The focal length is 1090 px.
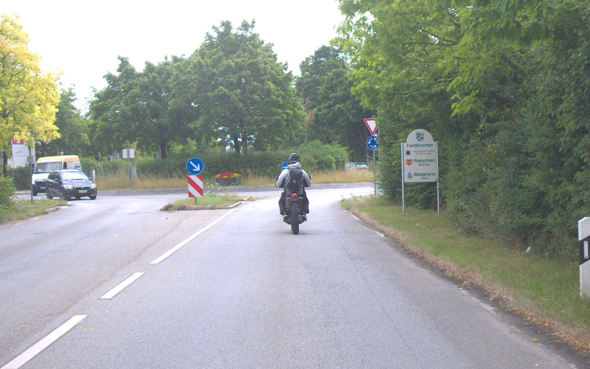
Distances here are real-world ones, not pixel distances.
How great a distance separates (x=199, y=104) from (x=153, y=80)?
359 cm

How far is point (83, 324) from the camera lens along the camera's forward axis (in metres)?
10.3

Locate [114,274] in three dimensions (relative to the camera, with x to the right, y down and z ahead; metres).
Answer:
(-2.49, 1.22, 14.96)

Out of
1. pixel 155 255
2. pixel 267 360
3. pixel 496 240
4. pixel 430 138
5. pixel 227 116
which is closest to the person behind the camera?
pixel 267 360

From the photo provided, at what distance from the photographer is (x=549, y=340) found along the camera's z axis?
952cm

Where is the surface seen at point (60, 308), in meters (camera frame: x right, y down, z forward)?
(-2.45, 1.29, 11.40)

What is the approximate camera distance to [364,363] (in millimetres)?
8503

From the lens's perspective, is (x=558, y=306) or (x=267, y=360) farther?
(x=558, y=306)

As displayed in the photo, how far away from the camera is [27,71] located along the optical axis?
38811 mm

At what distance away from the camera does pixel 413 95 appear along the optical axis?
3091 centimetres

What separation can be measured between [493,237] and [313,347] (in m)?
12.8

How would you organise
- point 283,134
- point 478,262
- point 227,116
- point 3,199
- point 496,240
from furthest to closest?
point 283,134
point 227,116
point 3,199
point 496,240
point 478,262

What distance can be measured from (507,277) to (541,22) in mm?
3388

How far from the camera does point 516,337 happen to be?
381 inches

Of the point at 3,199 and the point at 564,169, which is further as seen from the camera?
the point at 3,199

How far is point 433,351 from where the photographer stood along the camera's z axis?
29.5 ft

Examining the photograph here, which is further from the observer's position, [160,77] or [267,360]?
[160,77]

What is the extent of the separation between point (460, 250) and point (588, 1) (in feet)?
17.3

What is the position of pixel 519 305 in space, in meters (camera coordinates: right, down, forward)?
(2.35, 1.26, 11.42)

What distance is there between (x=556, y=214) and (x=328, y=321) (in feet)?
25.6

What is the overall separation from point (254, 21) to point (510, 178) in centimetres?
4509

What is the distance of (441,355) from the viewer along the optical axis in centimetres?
873

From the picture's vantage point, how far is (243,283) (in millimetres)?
13907
